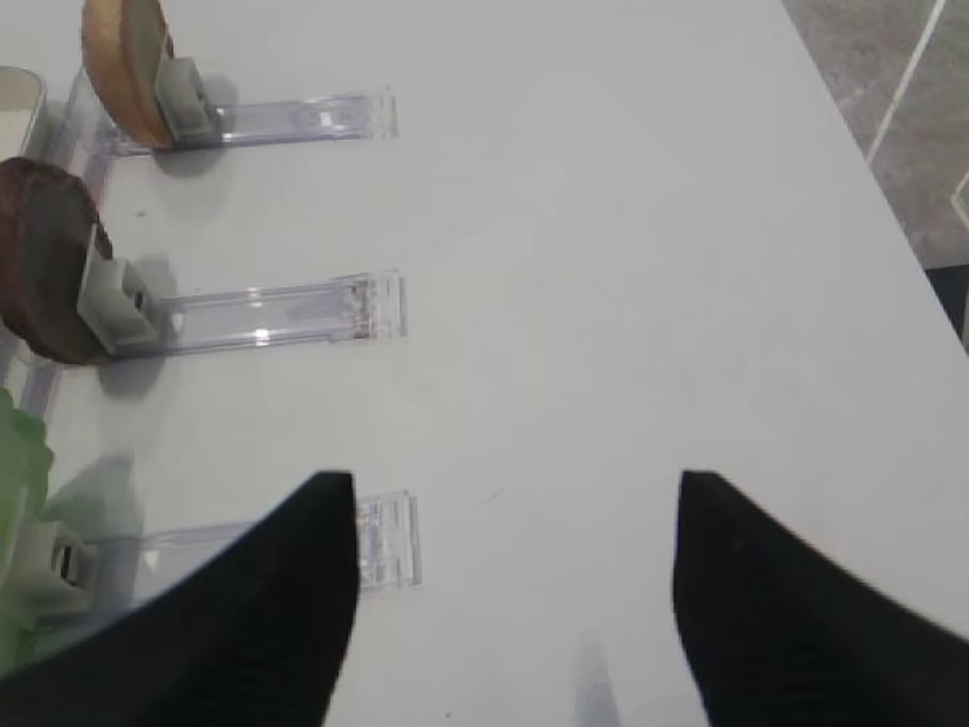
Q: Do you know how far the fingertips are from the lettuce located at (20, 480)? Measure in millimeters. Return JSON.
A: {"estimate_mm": 248}
